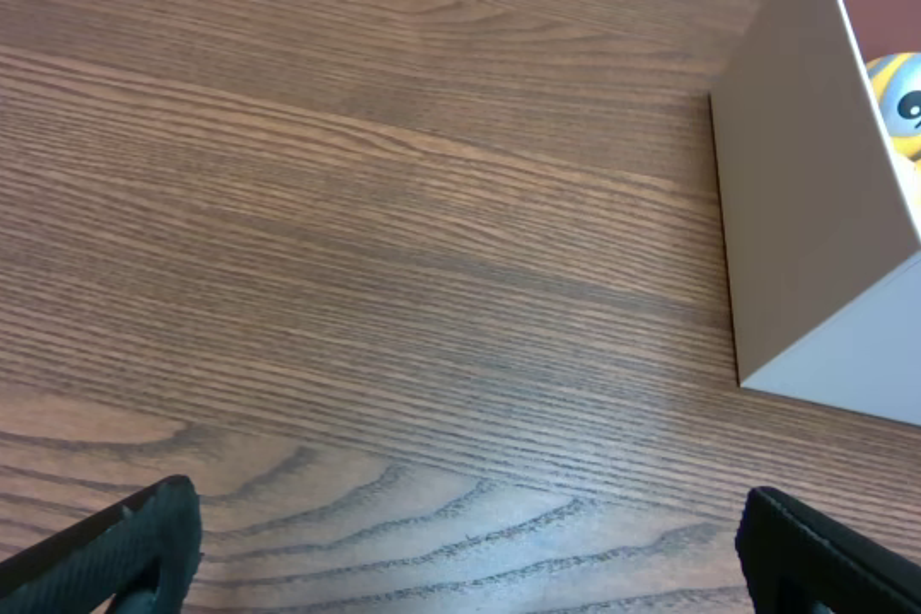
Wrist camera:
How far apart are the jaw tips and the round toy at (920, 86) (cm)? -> 29.7
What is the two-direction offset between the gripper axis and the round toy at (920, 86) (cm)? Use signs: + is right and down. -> [20.9, -5.3]
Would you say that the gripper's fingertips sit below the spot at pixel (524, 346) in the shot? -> yes
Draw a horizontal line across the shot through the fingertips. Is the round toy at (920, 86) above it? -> yes
